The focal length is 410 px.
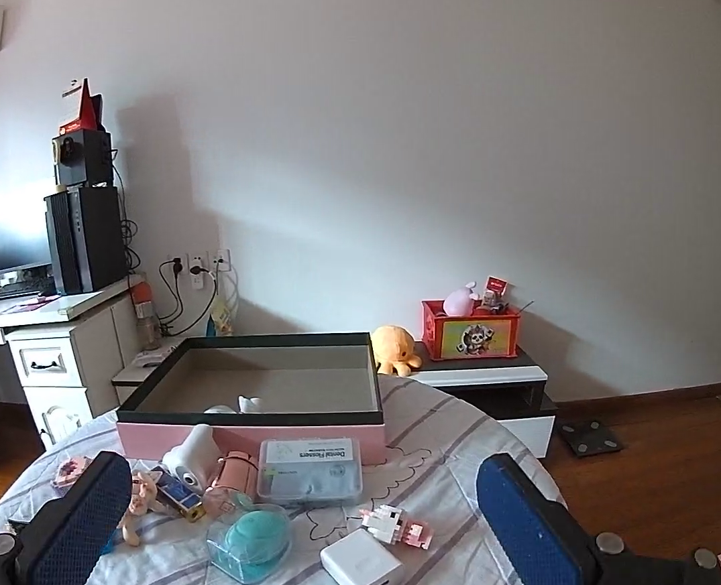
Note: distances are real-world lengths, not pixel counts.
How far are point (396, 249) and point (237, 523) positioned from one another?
1.341 m

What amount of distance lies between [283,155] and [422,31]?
2.496ft

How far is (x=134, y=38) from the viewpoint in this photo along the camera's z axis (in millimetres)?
1312

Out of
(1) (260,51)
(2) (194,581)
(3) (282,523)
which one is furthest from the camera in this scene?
(1) (260,51)

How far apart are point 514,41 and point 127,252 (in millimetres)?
1824

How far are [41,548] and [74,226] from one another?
1.414 m

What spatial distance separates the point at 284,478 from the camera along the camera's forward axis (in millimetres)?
317

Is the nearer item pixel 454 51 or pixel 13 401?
pixel 454 51

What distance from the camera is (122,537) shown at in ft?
0.841

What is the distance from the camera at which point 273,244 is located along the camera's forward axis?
4.981ft

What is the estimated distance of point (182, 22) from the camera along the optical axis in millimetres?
1317

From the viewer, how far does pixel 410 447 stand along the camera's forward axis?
0.408m

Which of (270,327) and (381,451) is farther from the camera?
(270,327)

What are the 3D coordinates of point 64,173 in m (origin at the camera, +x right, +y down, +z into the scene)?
(-1.002, -0.452, 1.129)

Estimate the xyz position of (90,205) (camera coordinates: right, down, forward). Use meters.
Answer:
(-0.897, -0.325, 1.167)

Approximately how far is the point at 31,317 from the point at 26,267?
538 millimetres

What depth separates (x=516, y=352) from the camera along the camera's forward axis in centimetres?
145.0

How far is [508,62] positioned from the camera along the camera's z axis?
4.677 ft

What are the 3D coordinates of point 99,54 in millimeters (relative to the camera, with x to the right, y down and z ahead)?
(-1059, -1085, 1310)

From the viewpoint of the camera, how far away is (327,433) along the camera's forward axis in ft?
1.215

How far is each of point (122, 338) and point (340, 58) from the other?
131.5cm

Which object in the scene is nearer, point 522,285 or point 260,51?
point 260,51

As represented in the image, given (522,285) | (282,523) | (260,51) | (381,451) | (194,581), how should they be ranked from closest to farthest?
(194,581) → (282,523) → (381,451) → (260,51) → (522,285)
